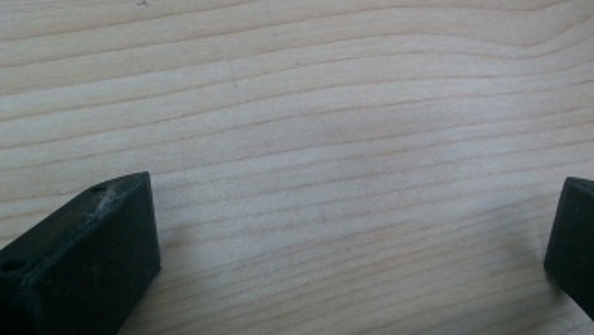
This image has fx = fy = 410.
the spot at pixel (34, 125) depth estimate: 116 millimeters
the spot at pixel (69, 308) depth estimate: 62 millimeters
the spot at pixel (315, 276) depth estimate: 94 millimeters
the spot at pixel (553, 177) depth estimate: 103 millimeters
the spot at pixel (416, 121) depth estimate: 112 millimeters
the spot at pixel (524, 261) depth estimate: 94 millimeters
